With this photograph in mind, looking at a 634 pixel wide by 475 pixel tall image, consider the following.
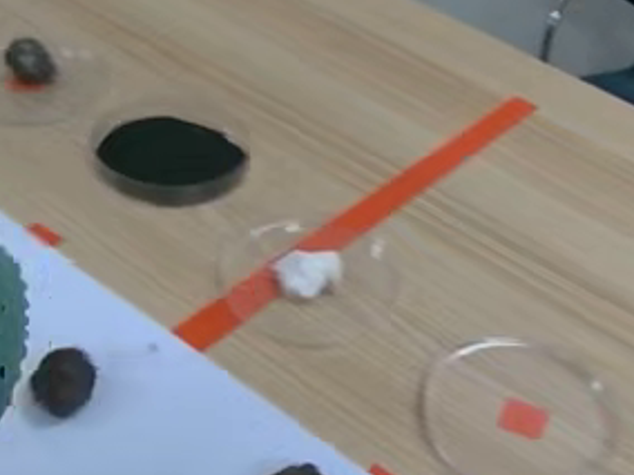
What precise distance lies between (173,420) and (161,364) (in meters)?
0.03

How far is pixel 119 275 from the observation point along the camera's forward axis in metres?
0.45

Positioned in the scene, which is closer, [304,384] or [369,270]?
[304,384]

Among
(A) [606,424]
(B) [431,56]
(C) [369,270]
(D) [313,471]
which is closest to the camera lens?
(D) [313,471]

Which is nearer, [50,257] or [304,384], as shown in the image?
[304,384]

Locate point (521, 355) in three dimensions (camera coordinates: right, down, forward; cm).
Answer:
(10.3, 6.0, 43.2)

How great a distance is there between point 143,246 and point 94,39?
0.694 ft

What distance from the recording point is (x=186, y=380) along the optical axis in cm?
40.4

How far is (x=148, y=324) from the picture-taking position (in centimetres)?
42.7

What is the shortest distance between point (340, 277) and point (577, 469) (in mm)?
157

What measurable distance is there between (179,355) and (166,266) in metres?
0.06

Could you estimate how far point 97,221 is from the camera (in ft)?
1.58

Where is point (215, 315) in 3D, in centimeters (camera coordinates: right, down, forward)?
(-4.8, 3.8, 43.6)

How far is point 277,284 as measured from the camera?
1.491 ft

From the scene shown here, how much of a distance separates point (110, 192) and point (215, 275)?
86mm

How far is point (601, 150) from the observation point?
22.89 inches

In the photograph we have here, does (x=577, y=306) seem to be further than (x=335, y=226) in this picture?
No

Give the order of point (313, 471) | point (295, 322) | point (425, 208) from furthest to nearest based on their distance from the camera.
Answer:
point (425, 208)
point (295, 322)
point (313, 471)

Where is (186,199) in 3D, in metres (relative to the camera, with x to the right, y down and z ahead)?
(-0.070, -0.021, 0.499)

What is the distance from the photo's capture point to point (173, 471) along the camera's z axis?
367 millimetres

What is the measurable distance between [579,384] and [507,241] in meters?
0.11

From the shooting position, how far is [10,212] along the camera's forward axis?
47.8 centimetres

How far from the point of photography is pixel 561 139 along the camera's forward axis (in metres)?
0.59
